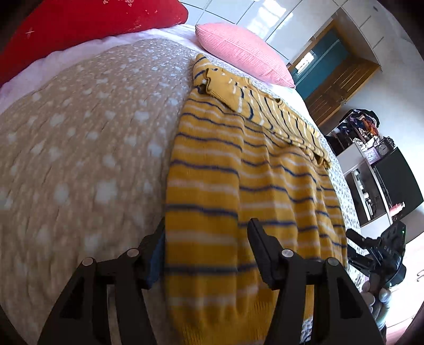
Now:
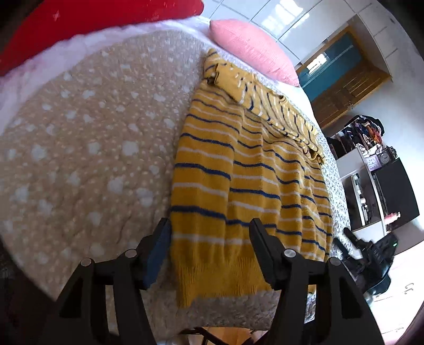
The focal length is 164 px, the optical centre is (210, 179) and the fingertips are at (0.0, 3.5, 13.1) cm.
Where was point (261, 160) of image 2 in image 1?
[271, 182]
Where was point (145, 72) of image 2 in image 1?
[124, 85]
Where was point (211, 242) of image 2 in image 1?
[219, 301]
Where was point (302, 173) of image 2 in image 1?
[314, 187]
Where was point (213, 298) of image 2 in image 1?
out of view
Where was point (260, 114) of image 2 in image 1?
[262, 122]
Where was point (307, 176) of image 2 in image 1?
[318, 187]
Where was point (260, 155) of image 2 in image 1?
[269, 174]
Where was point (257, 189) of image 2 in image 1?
[270, 219]
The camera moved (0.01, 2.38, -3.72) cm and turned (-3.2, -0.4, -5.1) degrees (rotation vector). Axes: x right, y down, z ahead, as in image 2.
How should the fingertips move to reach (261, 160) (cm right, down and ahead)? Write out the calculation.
In image 1: (271, 182)
Lens distortion: small
Without the rotation = (271, 182) rotated by (3.2, 0.4, 5.1) degrees = (272, 178)
Shift in y = 178 - 160 = 18 px
Pixels from centre = 178 - 179 = -1 px
Depth = (focal length · move down - pixels from centre · move ahead) / shift = (164 · 2.38 - (-1) · (-3.72)) / 18 = (390.32 - 3.72) / 18 = 386.6 / 18 = 21.5 cm
Right of the camera ≈ 7.0 cm
Down from the camera ≈ -2.6 cm
Offset = (right, down, depth) - fingertips = (7.0, -2.6, 21.5) - (0.0, 3.5, 13.1) = (7.0, -6.1, 8.4) cm
Between the fingers? no
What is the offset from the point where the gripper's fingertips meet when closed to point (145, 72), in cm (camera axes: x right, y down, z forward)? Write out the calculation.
In image 1: (124, 85)
Lens distortion: too large to triangulate
Depth by eye ≈ 20.5 cm
Right of the camera ≈ -10.3 cm
Down from the camera ≈ -17.1 cm
Offset = (right, down, depth) - fingertips = (-10.3, -17.1, 20.5) - (0.0, 3.5, 13.1) = (-10.3, -20.6, 7.4) cm
Between the fingers? no
